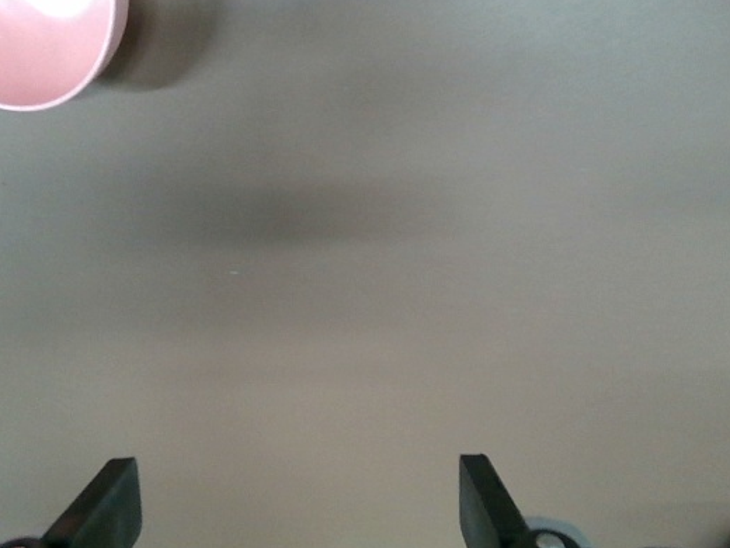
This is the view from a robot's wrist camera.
Give me the range from the camera to the pink bowl at (6, 3). Tell me briefly.
304 mm or so.
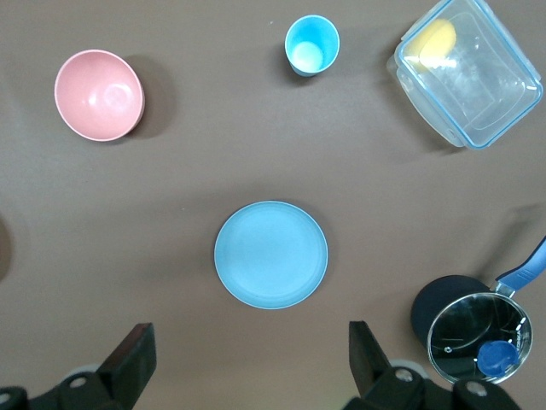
Give me the range from the camera to the blue plate at (270, 254). Tell me briefly.
600 mm or so.
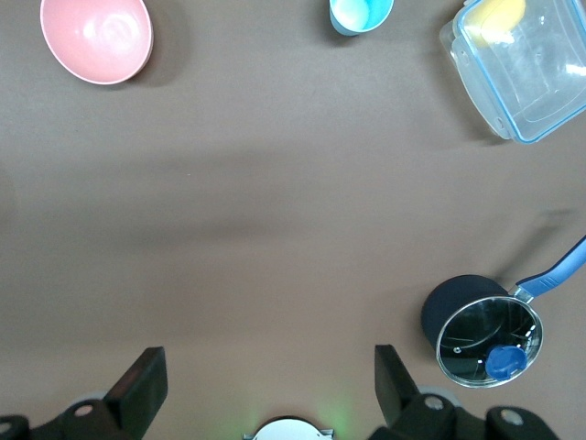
Give me the range from the camera to pixel (428, 320). Tell me briefly.
610 mm or so.
